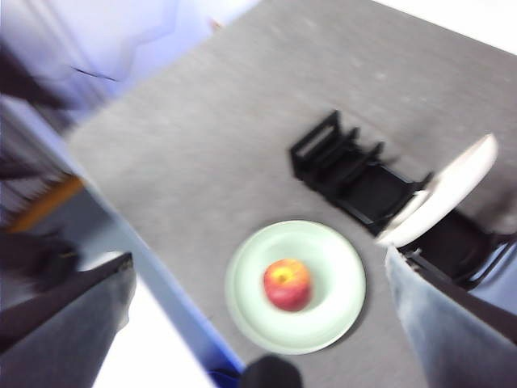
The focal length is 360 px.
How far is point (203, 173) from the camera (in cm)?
71.1
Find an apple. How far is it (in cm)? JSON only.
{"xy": [286, 278], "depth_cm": 50.9}
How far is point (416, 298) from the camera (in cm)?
11.3
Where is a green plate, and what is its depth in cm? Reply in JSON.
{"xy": [302, 331], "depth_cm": 51.6}
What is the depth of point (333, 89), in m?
0.776
